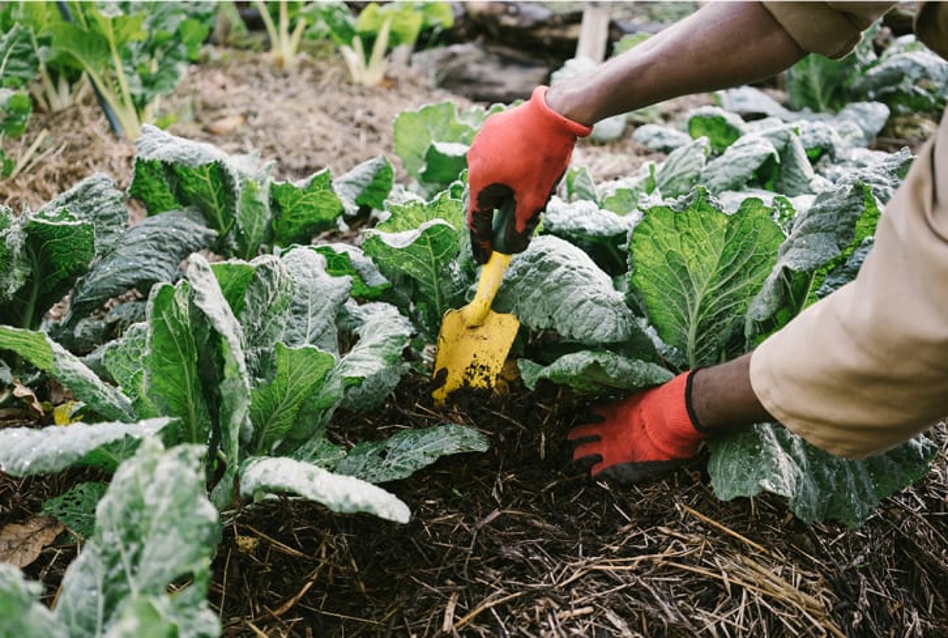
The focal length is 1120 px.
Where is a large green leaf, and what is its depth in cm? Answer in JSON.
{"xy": [223, 371], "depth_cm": 94.8}
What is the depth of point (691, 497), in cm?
107.8
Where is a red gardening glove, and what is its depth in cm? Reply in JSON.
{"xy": [516, 171], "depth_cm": 107.8}
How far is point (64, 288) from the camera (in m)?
1.15
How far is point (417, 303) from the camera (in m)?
1.20
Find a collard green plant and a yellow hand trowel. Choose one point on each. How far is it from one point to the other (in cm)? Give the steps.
Collard green plant: pixel (250, 194), depth ≈ 123.7 cm
Yellow hand trowel: pixel (475, 332), depth ≈ 113.7 cm
Gap across the image ≈ 29.1 cm
Depth gap = 123.7 − 113.7 = 10.0 cm
Distance = √(gap across the image² + depth gap²) = √(29.1² + 10.0²) = 30.8 cm
